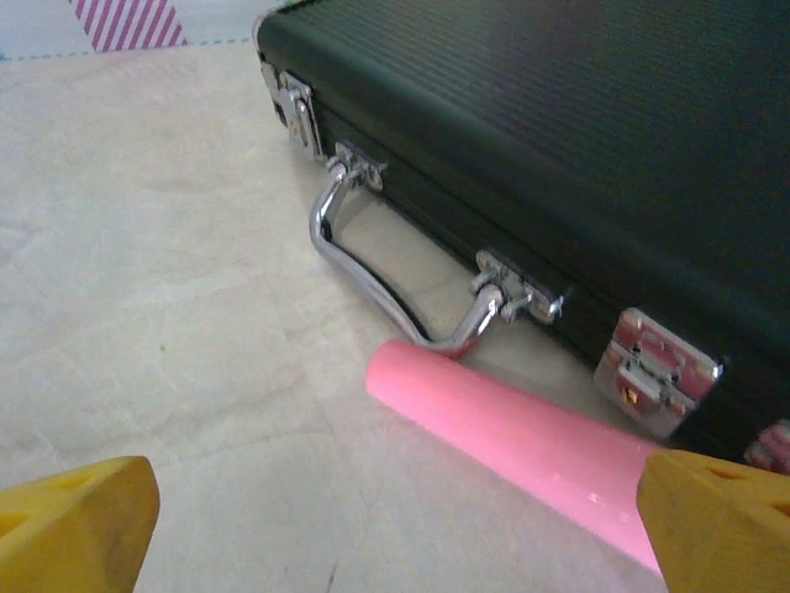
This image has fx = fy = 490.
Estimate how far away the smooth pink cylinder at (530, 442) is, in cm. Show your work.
Physical span ~ 2.5 cm
Edge pixels: (508, 479), (554, 405)
Span in the image = sqrt((554 - 508)**2 + (479 - 405)**2) = 87 px
Distance = focal length * physical span / span in the image = 490 * 2.5 / 87 = 14.1 cm
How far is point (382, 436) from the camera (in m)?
0.166
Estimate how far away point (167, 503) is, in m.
0.158
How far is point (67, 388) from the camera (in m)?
0.191
